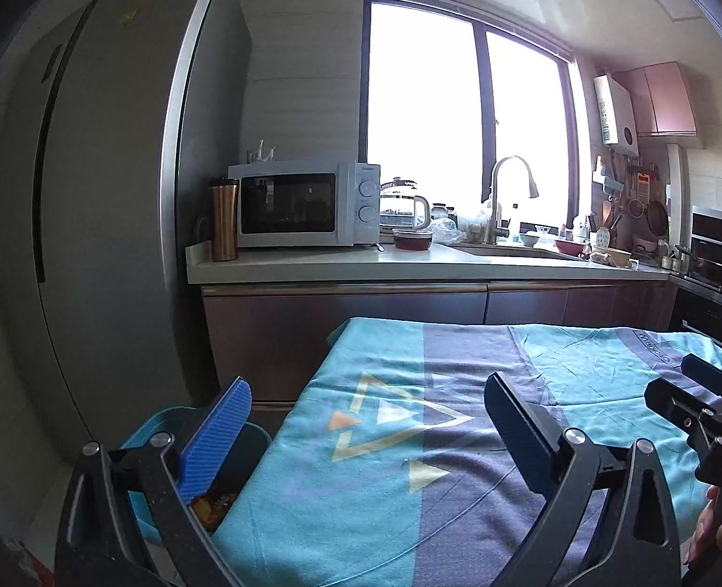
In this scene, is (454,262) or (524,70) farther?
(524,70)

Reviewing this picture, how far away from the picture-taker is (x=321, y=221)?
787 millimetres

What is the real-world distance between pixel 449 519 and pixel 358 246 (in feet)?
2.686

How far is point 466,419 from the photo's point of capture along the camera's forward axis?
267 millimetres

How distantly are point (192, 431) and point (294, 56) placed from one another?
54.81 inches

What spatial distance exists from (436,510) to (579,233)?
1834mm

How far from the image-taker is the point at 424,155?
126.9cm

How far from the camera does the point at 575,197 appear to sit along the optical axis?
1.432m

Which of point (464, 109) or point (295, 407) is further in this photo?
point (464, 109)

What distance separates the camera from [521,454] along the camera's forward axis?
72 millimetres

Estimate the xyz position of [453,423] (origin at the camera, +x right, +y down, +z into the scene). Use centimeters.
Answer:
(9.2, 13.1, 26.1)

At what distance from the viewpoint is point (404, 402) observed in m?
0.300

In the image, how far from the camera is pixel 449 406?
0.290 metres

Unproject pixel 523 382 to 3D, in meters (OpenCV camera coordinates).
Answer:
(0.210, 0.116, 0.323)

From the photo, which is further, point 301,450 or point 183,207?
point 183,207

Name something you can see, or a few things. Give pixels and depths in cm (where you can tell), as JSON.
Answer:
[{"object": "tall grey fridge", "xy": [91, 225]}, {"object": "microwave", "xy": [304, 203], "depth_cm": 77.4}, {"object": "copper tumbler", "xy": [223, 220], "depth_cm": 62.9}, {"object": "kitchen counter", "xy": [412, 267], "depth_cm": 66.9}, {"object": "blue trash bin", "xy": [150, 425], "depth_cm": 28.0}]

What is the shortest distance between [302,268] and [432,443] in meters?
0.483

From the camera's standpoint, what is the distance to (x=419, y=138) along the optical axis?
1243mm
